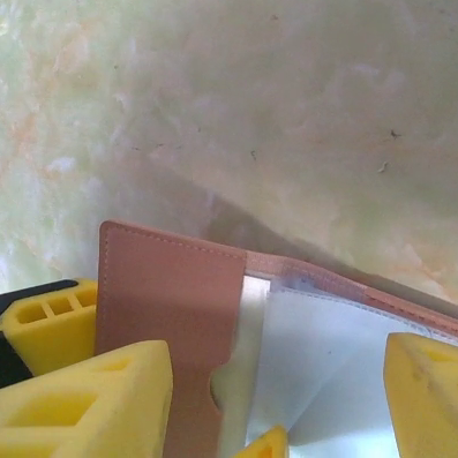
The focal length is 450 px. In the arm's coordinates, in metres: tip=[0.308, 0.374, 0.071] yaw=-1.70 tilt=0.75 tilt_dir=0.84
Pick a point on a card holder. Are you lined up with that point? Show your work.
Card holder: pixel (172, 295)
Where the gripper would land if it went straight down: (384, 295)
Gap right in the picture ≈ -0.073 m
Gap up in the picture ≈ -0.006 m
Picture right, in the arm's axes = (cos(yaw), sin(yaw)) = (cos(-1.70), sin(-1.70)) = (-0.129, -0.992)
Picture up, in the arm's axes = (-sin(yaw), cos(yaw)) = (0.992, -0.129)
Move = gap right * picture right + gap up * picture up = -0.073 * (-0.129, -0.992) + (-0.006) * (0.992, -0.129) = (0.003, 0.073) m
Goal = tip + move = (0.308, 0.374) + (0.003, 0.073) = (0.311, 0.447) m
Length of the move = sqrt(0.003^2 + 0.073^2) = 0.073 m
Lined up (within 0.02 m)? 0.073 >= 0.02, so no
